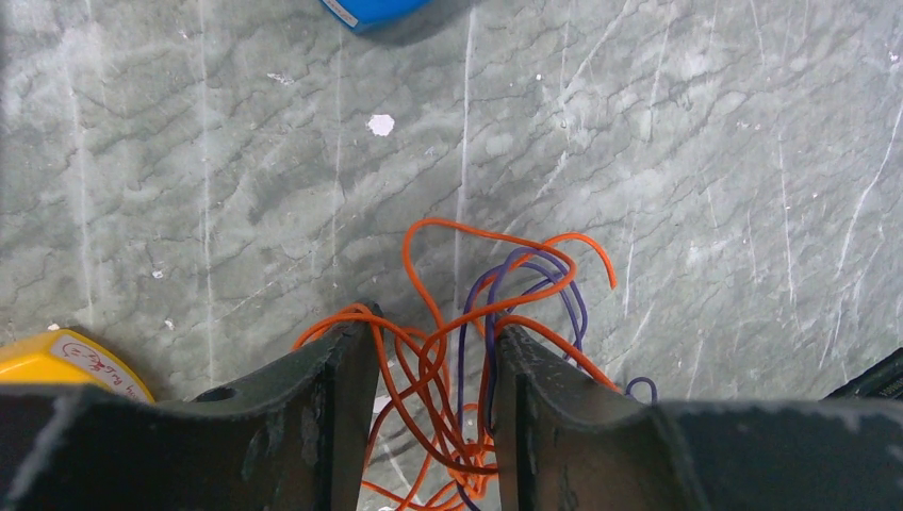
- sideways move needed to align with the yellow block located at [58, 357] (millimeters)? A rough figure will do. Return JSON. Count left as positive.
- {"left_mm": 87}
